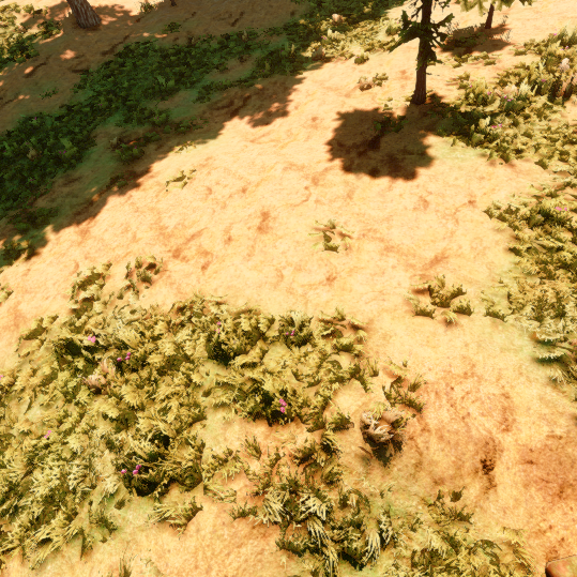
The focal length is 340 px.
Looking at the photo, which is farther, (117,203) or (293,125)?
(293,125)

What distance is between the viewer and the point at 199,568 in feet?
10.8

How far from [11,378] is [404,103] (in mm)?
9815

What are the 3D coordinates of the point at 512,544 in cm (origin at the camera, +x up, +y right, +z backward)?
(-280, 245, -360)

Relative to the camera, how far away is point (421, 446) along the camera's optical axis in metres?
3.86

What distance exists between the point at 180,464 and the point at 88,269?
435cm

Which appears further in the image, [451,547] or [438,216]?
[438,216]

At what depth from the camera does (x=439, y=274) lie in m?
5.13

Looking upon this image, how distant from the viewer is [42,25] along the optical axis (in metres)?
14.9

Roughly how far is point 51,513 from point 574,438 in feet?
19.3

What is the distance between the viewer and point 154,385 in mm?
4436

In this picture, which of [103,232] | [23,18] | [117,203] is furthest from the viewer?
[23,18]

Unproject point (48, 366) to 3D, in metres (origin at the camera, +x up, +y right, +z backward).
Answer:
(-1.19, -3.62, -5.27)

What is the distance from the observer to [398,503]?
3782 mm

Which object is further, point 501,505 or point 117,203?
point 117,203

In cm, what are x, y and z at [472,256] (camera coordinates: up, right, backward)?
(50, 287, -525)

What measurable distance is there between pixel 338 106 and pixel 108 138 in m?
6.74

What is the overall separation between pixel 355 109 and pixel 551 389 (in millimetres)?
7756

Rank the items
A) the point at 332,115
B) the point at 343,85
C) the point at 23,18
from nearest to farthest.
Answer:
the point at 332,115, the point at 343,85, the point at 23,18

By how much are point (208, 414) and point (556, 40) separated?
11.4m

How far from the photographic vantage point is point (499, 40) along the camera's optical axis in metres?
9.49

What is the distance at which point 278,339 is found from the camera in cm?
458

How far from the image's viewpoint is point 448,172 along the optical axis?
654cm
